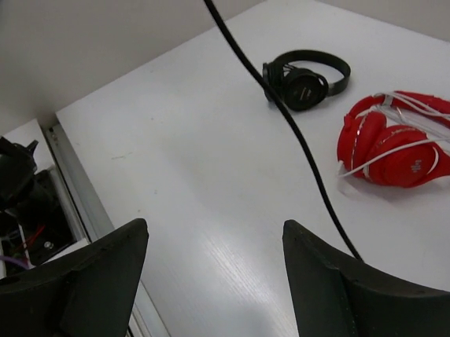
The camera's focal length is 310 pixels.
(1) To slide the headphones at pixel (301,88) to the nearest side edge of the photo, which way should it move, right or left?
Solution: Right
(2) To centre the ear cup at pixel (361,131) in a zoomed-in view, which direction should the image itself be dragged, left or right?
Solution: Left
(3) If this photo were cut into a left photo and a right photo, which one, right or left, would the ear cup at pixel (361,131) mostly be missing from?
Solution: Left
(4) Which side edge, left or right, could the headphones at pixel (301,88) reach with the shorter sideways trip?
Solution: Right
